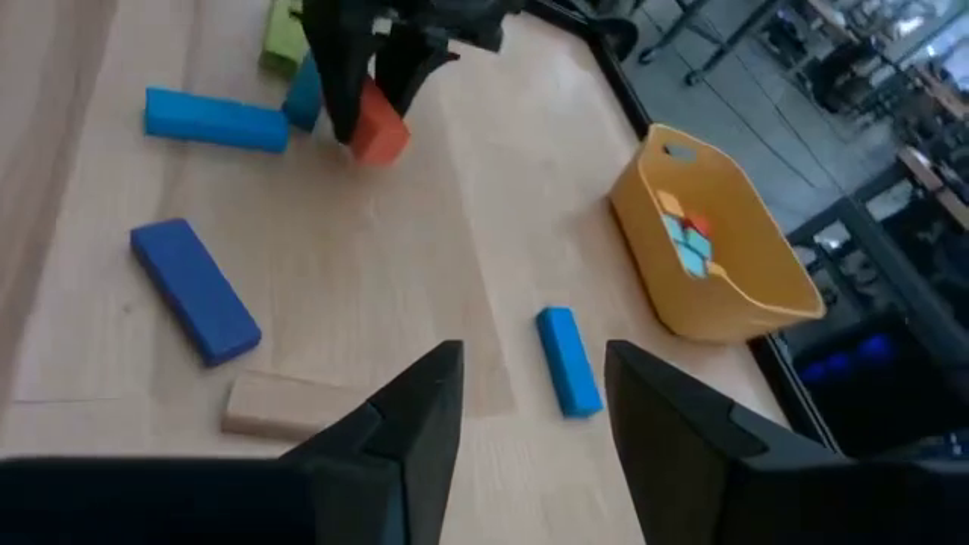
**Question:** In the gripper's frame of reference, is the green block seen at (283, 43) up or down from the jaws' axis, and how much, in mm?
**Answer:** up: 90

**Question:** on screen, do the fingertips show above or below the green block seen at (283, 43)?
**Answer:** below

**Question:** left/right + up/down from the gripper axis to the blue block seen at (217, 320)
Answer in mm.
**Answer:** left: 137, then down: 44

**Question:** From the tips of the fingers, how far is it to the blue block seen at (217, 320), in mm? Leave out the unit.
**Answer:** 182

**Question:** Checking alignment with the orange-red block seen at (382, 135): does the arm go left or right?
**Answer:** left

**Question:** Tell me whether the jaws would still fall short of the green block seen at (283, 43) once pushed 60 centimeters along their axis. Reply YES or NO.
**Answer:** NO

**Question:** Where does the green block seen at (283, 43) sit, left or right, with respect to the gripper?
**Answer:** left

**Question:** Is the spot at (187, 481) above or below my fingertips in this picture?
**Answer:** below

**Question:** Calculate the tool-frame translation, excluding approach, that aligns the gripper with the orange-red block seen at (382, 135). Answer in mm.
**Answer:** left: 76, then up: 30

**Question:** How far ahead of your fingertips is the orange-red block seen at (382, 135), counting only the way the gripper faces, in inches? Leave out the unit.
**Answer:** 8.7

